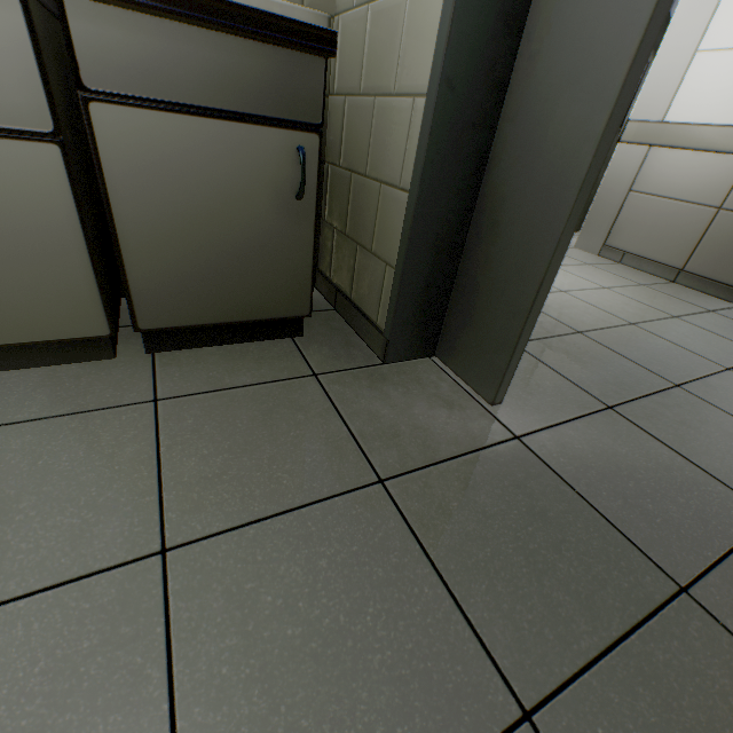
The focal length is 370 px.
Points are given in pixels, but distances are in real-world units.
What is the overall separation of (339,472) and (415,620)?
1.22 ft

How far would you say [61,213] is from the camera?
0.94m

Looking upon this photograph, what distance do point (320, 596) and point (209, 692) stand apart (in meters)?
0.22

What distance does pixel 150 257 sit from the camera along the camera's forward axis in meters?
1.09

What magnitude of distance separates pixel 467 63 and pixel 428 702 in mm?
1410

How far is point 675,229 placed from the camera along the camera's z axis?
316 cm

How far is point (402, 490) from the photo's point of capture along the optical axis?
3.07 ft

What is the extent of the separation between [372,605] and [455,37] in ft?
4.34

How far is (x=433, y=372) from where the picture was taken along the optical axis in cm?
143

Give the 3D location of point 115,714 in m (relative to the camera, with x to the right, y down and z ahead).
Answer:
(-0.37, 0.51, 0.53)

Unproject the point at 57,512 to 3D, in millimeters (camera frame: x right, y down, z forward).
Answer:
(-649, 307, 770)

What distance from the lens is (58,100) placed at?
0.91 metres

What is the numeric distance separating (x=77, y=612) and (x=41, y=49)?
1.16m

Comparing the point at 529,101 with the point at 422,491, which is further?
the point at 529,101

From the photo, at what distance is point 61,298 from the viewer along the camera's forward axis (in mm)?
1040

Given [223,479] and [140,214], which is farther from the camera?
[140,214]

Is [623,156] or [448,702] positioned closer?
[448,702]

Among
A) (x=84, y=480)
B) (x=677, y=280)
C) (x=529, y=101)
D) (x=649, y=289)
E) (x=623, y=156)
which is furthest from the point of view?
(x=623, y=156)

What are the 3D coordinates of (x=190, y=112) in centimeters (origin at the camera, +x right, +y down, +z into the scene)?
(-46, -66, 96)

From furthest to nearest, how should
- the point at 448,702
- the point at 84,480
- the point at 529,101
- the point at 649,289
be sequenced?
the point at 649,289 > the point at 529,101 > the point at 84,480 > the point at 448,702

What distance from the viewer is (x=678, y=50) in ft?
9.67

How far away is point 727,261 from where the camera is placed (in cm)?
289

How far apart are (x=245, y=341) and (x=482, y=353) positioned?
2.92ft
